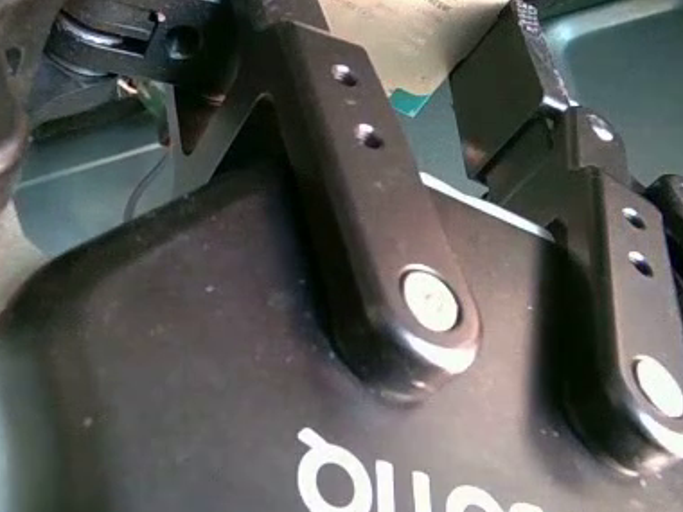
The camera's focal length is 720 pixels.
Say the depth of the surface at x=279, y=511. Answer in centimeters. approximately 5.1 cm
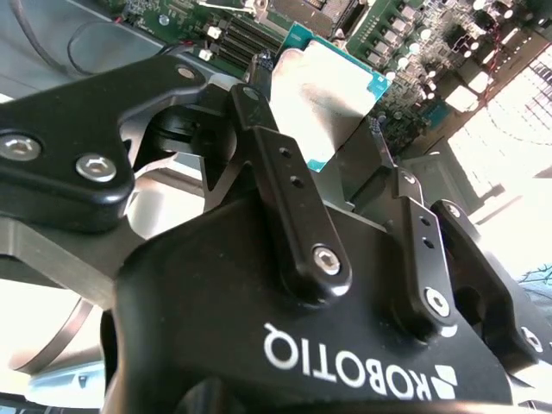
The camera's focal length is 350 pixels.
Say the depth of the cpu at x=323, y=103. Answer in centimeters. approximately 13.1 cm
